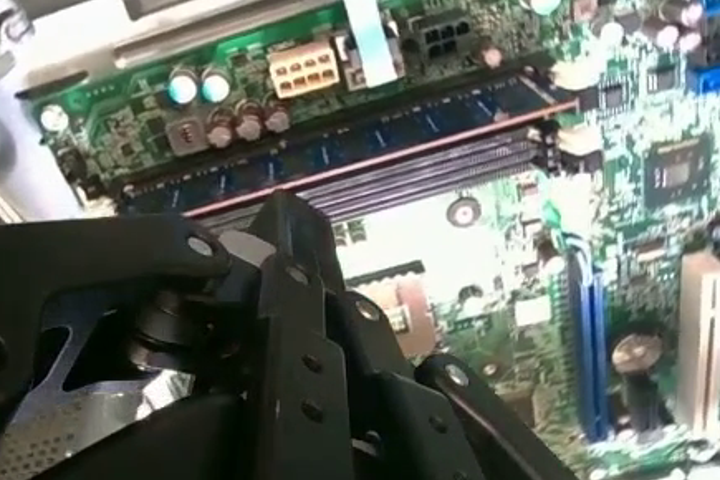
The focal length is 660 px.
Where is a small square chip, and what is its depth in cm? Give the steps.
Location: (679, 164)
Opposite edges: (644, 172), (709, 172)
Apparent span = 709 − 644 = 65 px
True span ≈ 2.2 cm
Depth = focal length × true span ÷ apparent span = 660 × 2.2 ÷ 65 = 22.3 cm
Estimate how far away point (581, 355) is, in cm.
25.3
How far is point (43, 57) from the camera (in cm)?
20.2
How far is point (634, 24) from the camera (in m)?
0.193
